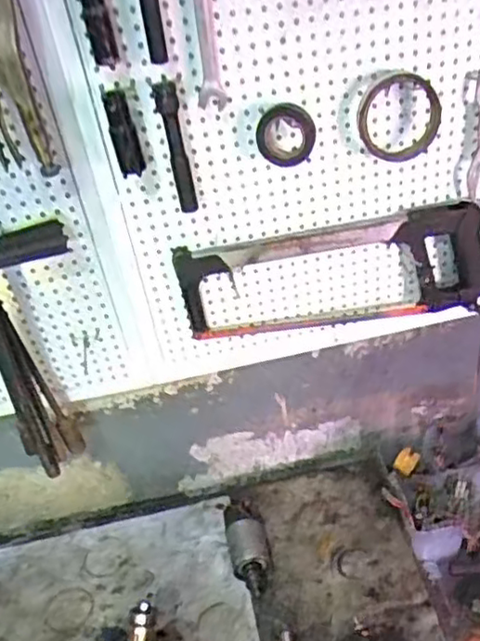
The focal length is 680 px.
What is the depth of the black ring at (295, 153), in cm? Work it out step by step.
Edges: (286, 103), (286, 167)
Real span: about 7.1 cm
Span in the image = 167 - 103 = 64 px
Distance = focal length * real span / span in the image = 680 * 7.1 / 64 = 75.4 cm
